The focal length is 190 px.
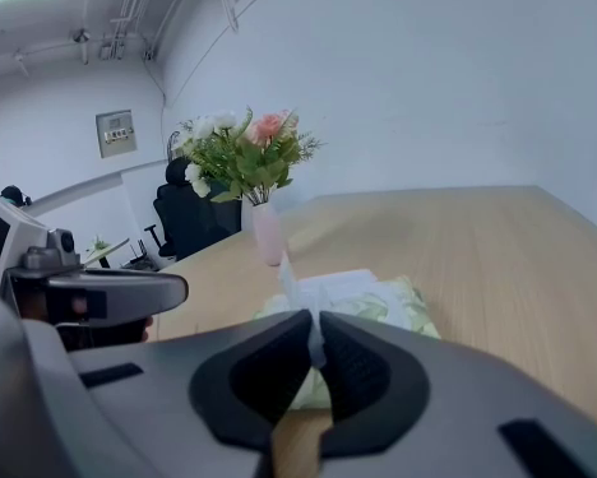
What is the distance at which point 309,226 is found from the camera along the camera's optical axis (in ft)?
1.877

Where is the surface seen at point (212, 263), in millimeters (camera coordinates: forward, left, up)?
(490, 224, -65)

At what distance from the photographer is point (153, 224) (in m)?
2.155

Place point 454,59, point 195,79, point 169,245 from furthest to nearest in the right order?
point 169,245 → point 195,79 → point 454,59

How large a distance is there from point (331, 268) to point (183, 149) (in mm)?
332

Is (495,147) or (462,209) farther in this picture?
(495,147)

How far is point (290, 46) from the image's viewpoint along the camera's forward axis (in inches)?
29.65

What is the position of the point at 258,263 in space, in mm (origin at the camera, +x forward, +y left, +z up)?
(429, 89, -54)

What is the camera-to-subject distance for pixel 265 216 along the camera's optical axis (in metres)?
0.361

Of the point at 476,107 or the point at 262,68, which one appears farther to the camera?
the point at 262,68

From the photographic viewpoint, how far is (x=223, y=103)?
1.267m

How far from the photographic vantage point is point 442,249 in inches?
10.87

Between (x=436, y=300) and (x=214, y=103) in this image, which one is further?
(x=214, y=103)

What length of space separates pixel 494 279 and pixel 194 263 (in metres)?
0.648

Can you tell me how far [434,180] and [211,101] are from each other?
1770 millimetres

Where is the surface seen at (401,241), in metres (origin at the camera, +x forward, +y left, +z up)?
(0.342, -0.198, -0.008)

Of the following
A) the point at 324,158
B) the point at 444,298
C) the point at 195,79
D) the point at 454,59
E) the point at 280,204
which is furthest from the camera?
the point at 195,79

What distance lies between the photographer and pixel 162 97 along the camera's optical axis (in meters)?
2.003

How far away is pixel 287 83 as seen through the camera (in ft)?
2.826

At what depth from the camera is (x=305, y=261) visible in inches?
14.80

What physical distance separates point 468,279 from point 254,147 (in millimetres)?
376

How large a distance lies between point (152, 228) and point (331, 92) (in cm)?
237.9

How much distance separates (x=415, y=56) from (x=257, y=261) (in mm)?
909
